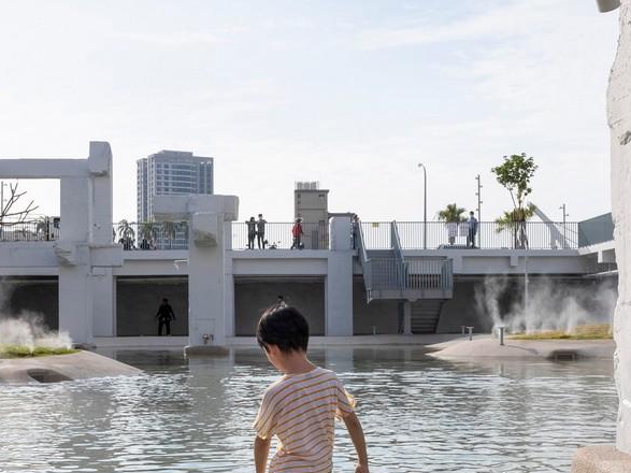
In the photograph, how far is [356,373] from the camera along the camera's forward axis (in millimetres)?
24442

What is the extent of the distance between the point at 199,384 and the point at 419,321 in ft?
93.9

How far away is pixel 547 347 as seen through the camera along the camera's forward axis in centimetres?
3213

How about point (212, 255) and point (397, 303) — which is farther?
point (397, 303)

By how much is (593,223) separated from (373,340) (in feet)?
42.1

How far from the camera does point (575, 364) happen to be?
27.8 meters

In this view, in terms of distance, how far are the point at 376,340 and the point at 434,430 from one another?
3025 centimetres

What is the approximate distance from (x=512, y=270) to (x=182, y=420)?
37328mm

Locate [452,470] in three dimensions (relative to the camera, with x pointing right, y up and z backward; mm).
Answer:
(1230, -2104, -9542)

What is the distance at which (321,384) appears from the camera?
5559 millimetres

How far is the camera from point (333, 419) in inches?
221

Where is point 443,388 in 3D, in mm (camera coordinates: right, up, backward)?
(2350, -2793, -19554)

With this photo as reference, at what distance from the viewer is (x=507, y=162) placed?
69089mm

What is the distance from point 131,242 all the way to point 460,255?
50.4ft

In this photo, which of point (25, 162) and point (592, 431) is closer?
point (592, 431)

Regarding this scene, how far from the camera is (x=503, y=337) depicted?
111ft

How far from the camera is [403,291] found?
4568cm

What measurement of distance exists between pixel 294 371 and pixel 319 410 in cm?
25

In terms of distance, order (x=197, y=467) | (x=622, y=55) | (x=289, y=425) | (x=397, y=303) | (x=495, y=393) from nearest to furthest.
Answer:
(x=289, y=425), (x=622, y=55), (x=197, y=467), (x=495, y=393), (x=397, y=303)

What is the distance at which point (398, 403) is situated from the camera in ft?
54.1

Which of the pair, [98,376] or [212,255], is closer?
[98,376]

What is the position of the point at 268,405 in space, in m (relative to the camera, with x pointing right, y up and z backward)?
(-0.25, -0.88, -5.55)

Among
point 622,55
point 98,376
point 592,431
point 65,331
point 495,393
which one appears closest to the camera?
point 622,55
